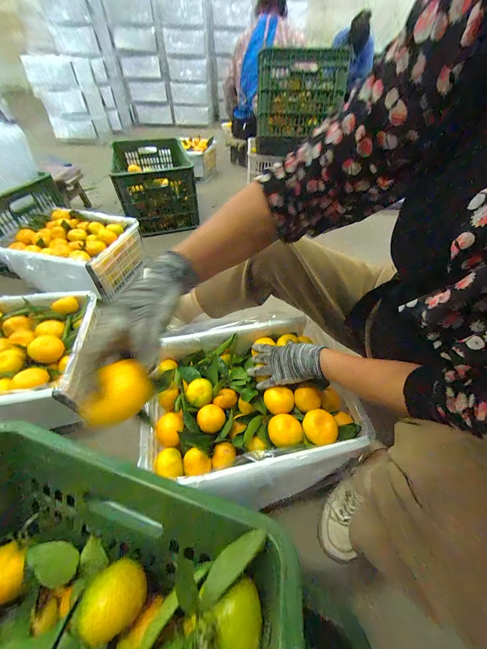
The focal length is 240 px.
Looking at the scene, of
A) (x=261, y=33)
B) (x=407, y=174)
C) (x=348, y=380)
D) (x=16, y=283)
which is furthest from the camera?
(x=261, y=33)

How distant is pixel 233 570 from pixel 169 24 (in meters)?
2.990

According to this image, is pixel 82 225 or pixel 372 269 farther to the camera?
pixel 82 225

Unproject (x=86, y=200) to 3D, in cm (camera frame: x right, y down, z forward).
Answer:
(-81.4, -64.0, 122.7)

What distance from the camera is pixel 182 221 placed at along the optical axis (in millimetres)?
1152

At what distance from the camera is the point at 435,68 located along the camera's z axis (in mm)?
164

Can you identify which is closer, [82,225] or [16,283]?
[82,225]

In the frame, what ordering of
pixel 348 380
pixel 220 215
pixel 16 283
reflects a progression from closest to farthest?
1. pixel 220 215
2. pixel 348 380
3. pixel 16 283

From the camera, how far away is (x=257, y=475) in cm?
39.0

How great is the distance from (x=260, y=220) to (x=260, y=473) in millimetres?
391

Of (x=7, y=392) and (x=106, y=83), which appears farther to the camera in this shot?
(x=106, y=83)

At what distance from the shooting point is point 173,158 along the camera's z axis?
51.84 inches

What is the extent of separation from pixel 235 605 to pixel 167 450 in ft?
0.871

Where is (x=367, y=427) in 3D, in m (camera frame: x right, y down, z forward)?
(0.230, 0.191, 0.441)

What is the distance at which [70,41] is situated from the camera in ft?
5.570

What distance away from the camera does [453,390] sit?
22.8cm

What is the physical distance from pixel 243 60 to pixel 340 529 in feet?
7.385

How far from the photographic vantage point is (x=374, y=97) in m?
0.200

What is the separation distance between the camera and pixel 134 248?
904mm

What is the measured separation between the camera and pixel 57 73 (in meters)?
1.537

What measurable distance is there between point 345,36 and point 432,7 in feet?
8.482

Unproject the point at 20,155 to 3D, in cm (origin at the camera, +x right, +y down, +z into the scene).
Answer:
(-78.8, -59.7, 83.6)

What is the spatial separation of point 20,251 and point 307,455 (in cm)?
98.0
